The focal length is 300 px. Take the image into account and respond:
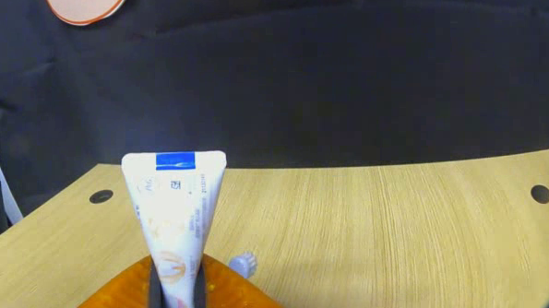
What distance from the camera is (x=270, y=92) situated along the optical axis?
1.548 ft

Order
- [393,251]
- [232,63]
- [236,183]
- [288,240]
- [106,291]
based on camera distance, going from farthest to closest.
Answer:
1. [236,183]
2. [232,63]
3. [288,240]
4. [393,251]
5. [106,291]

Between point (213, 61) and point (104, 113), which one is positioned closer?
point (213, 61)

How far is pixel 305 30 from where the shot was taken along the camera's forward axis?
1.310 ft

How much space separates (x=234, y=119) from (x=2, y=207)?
780mm

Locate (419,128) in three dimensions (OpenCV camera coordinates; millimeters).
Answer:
(246, -39, 448)

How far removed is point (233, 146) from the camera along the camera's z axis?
0.549 m

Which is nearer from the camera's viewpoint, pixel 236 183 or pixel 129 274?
pixel 129 274

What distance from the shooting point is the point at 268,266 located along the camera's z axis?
325 millimetres

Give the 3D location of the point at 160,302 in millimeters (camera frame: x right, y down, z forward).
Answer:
(-39, 68, 97)

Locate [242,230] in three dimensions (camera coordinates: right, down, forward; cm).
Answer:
(-3.9, 11.8, 39.4)

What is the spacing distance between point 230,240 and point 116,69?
0.424 meters

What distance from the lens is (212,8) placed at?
0.401m

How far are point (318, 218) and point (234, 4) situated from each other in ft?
1.213

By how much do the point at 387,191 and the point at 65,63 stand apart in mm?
702

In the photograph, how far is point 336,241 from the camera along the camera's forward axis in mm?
356

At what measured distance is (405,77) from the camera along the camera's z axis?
406mm

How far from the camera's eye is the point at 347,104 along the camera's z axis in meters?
0.455

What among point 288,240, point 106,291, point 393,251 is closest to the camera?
point 106,291

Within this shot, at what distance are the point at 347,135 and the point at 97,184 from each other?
0.501 m

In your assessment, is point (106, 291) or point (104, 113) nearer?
point (106, 291)

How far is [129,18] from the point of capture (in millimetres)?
430

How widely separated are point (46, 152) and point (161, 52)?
0.479 m
